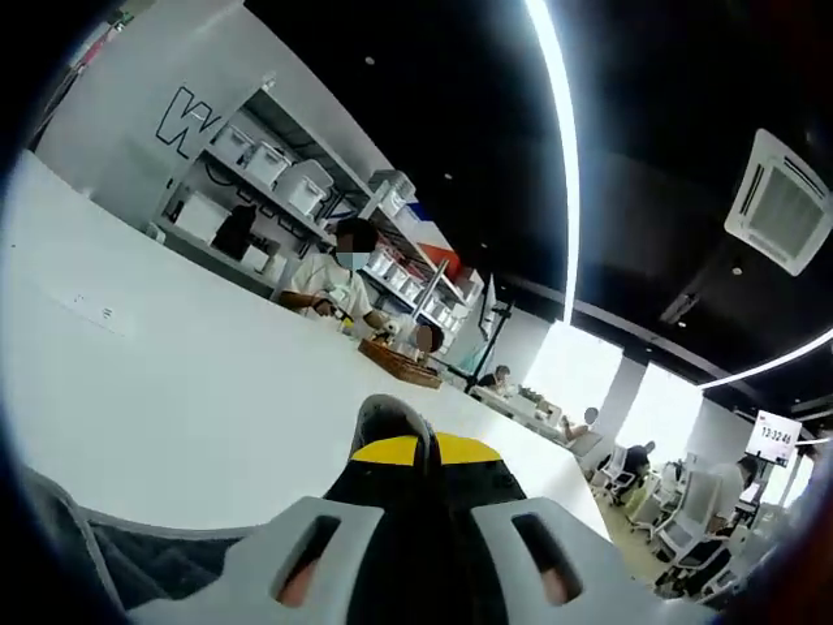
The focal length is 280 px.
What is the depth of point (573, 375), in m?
4.88
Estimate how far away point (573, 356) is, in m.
5.00
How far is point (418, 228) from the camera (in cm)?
394.8
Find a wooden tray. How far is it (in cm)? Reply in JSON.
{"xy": [395, 363], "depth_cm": 98.8}
